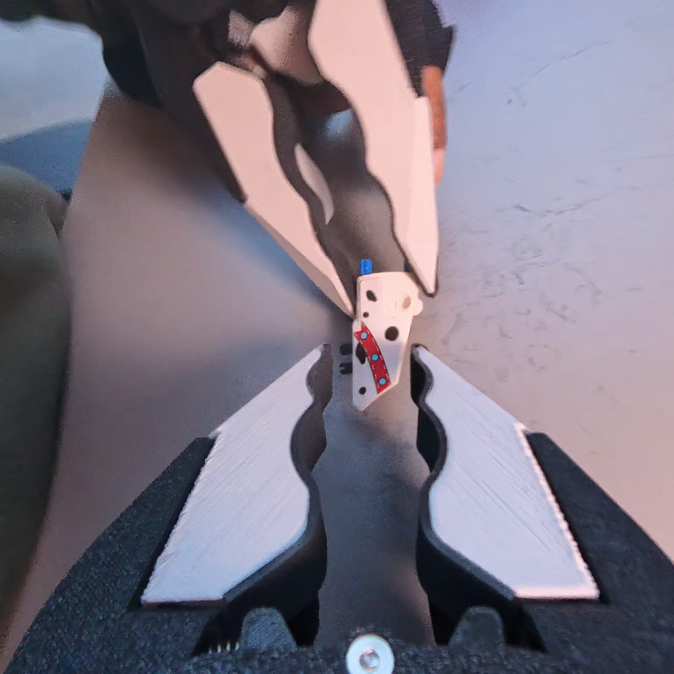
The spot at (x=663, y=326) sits fifteen centimetres from the camera.
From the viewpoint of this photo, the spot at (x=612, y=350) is sixteen centimetres away.
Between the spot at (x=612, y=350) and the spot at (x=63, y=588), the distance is eighteen centimetres.
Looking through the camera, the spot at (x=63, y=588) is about six centimetres away.
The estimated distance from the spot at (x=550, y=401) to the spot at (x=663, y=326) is five centimetres.
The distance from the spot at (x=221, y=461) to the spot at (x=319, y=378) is four centimetres.
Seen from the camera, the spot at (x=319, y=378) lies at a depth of twelve centimetres.
